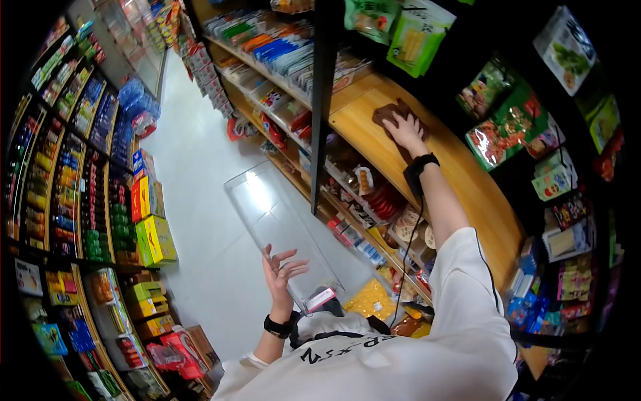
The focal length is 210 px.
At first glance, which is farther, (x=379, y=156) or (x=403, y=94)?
(x=403, y=94)

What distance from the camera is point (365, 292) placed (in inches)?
45.98

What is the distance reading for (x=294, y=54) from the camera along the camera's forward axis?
1.584 feet

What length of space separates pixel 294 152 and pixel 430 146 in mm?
660

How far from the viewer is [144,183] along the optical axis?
1142mm

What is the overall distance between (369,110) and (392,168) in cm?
17.4

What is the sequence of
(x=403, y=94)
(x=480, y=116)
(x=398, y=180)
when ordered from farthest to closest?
(x=403, y=94), (x=398, y=180), (x=480, y=116)

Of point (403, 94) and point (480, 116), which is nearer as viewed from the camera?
point (480, 116)

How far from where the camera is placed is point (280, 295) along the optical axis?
1.101 feet

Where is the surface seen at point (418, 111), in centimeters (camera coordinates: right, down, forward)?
(30.1, -25.2, 51.5)

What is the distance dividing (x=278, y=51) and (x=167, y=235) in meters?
1.362

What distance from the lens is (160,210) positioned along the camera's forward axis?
1238 millimetres

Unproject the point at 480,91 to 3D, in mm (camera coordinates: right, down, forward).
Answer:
(321, -207, 264)

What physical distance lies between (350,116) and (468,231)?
38.1 centimetres

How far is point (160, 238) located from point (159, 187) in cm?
49.2

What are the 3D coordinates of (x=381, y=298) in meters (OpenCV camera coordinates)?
(0.418, 0.659, 1.164)

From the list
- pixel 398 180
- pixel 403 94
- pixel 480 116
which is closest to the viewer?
pixel 480 116

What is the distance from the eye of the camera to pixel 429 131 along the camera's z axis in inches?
19.30

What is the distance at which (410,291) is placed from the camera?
38.19 inches

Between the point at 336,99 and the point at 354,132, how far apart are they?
12.3cm

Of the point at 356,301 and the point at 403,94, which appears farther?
the point at 356,301

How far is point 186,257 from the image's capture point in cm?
112.9

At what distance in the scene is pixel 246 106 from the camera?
100.3 centimetres
